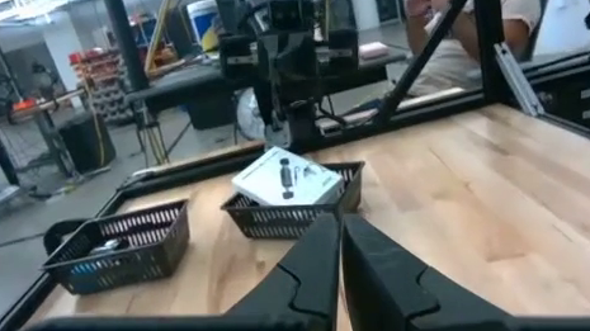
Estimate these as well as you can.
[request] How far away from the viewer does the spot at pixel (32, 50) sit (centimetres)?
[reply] Approximately 340.7 centimeters.
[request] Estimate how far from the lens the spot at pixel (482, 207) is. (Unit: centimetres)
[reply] Approximately 36.6 centimeters.
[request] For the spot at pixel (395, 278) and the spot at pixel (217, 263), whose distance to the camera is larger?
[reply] The spot at pixel (217, 263).
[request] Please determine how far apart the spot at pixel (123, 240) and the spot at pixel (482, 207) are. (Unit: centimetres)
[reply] Approximately 37.4 centimeters.
